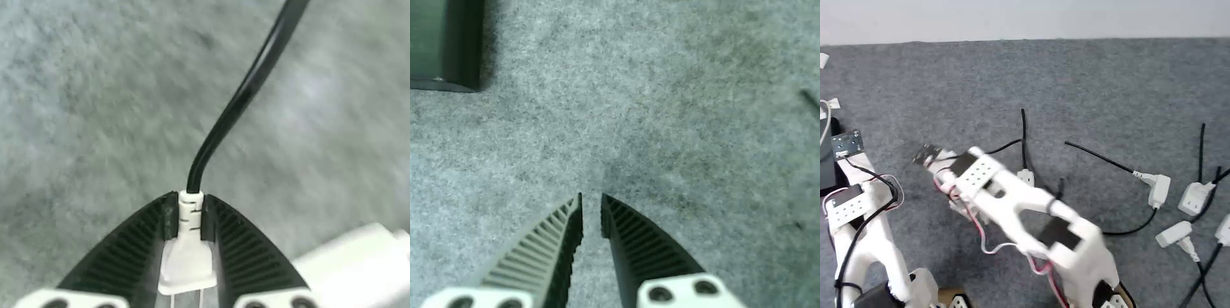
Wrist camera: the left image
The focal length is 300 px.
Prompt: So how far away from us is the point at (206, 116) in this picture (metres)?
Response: roughly 0.14 m

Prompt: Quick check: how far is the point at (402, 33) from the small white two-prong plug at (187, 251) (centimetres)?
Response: roughly 14 cm

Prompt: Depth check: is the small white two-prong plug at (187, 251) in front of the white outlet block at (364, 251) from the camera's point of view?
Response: yes

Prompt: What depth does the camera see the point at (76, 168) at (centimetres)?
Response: roughly 14 cm

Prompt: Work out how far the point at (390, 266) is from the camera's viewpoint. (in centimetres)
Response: roughly 15 cm

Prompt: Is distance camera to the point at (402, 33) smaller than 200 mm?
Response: yes

